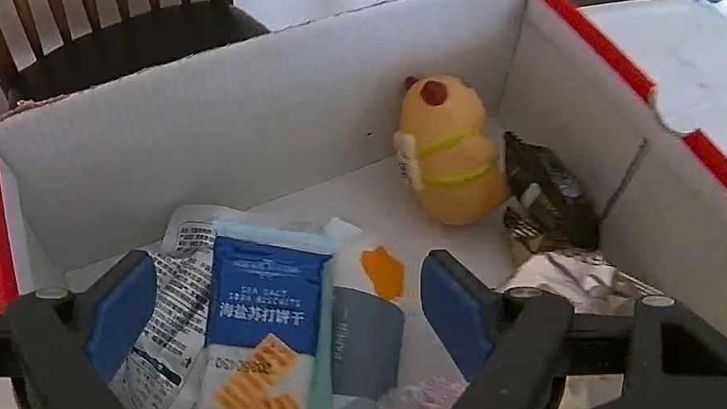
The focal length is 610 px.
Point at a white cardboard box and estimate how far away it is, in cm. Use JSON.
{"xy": [264, 95], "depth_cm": 27.2}
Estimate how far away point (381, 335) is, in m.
0.240
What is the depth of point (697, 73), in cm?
40.1
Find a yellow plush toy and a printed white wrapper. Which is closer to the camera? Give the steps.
Yellow plush toy: pixel (455, 160), depth ≈ 28.1 cm
Printed white wrapper: pixel (175, 306), depth ≈ 24.0 cm
Depths: 24.0 < 28.1
Answer: printed white wrapper
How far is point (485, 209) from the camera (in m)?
0.291
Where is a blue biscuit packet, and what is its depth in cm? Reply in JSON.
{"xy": [268, 311], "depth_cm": 21.7}
